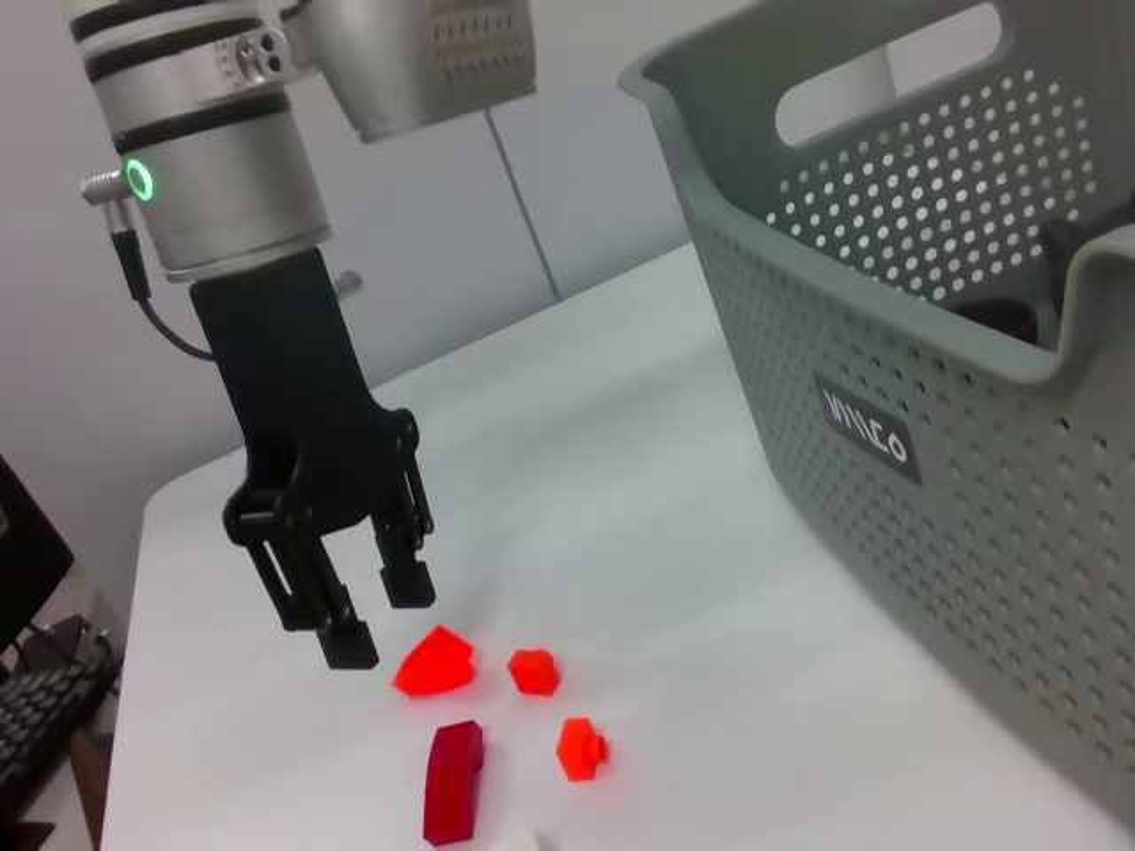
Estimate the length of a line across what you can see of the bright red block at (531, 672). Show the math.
True size ~ 1.8 cm
Endpoints: (511, 672), (557, 672)
Apparent size = 557 - 511 = 46 px
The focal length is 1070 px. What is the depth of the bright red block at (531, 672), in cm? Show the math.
Distance from the camera = focal length * true size / apparent size = 1070 * 1.8 / 46 = 41.9 cm
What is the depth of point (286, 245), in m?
0.358
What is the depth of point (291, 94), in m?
0.674
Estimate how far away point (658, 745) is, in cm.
38.4
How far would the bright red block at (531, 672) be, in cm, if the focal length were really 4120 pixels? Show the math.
Distance from the camera = focal length * true size / apparent size = 4120 * 1.8 / 46 = 161.2 cm
